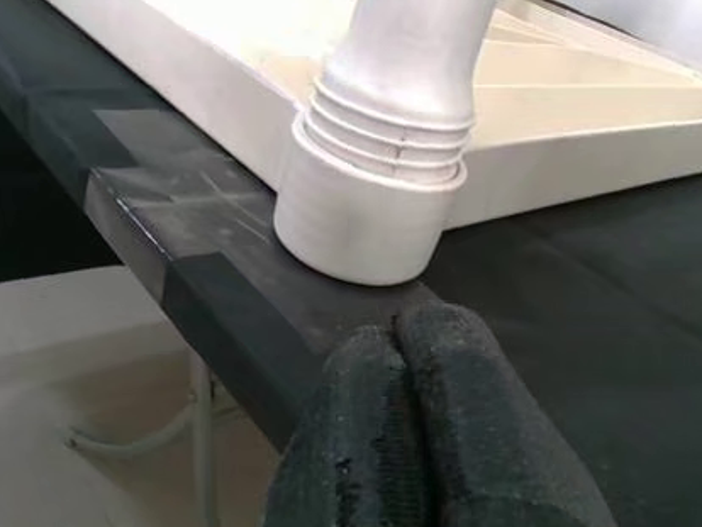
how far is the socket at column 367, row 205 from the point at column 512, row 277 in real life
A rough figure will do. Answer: About 8 cm.
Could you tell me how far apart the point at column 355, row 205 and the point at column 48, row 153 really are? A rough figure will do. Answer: ~14 cm
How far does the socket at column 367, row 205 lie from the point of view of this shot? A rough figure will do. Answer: Maybe 21 cm.
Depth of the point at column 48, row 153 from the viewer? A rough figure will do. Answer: It's about 27 cm away.
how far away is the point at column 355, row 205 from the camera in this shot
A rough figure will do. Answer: About 21 cm from the camera.
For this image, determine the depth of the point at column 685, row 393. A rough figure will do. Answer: Roughly 23 cm.
